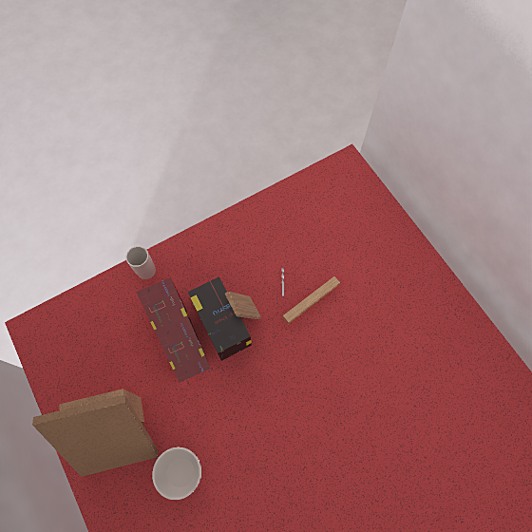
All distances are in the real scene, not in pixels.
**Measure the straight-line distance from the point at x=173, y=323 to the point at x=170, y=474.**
about 27.6 cm

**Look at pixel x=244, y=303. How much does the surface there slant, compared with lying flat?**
about 65 degrees

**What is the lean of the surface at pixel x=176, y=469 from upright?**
about 90 degrees

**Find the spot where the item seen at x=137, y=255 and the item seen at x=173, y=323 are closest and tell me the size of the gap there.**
about 7.0 cm

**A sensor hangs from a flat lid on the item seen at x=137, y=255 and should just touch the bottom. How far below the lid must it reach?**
about 7.7 cm

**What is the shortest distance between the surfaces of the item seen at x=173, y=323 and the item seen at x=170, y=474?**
about 12.5 cm

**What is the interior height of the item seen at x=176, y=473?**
about 4.1 cm

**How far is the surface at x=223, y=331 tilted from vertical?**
about 90 degrees

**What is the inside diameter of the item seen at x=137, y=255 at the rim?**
about 4.1 cm

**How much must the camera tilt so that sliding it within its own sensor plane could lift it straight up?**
about 68 degrees

